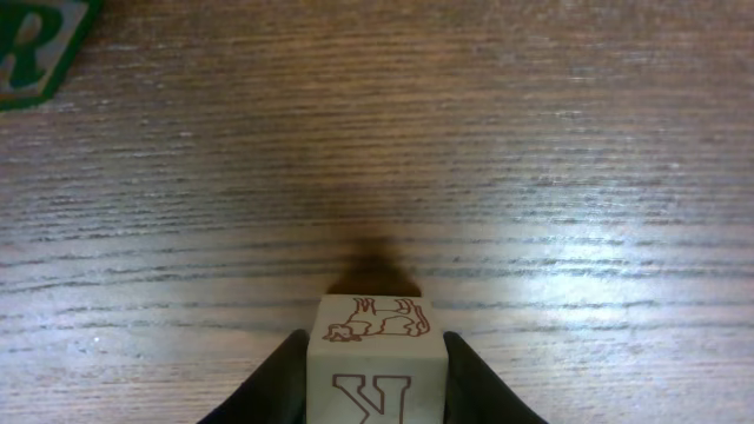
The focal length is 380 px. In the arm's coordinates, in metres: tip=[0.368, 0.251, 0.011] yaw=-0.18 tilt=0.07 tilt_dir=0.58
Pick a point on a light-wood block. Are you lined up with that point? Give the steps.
Light-wood block: pixel (377, 377)
Going straight down, the gripper lands at: (372, 350)
Offset right in the image: about 0.001 m
Offset up in the image: about 0.007 m, after correcting for the viewing angle (in raw pixels, the point is below the landing spot)
Image right, in the arm's axes = (cos(yaw), sin(yaw)) = (cos(-0.18), sin(-0.18)) = (0.984, -0.179)
Image up, in the arm's axes = (-sin(yaw), cos(yaw)) = (0.179, 0.984)
Move = offset right * image right + offset up * image up = 0.001 * (0.984, -0.179) + 0.007 * (0.179, 0.984) = (0.002, 0.007) m
New position = tip + move = (0.368, 0.251) + (0.002, 0.007) = (0.370, 0.258) m
Length of the move = sqrt(0.002^2 + 0.007^2) = 0.007 m
Lined up (within 0.02 m)? 0.007 < 0.02, so yes
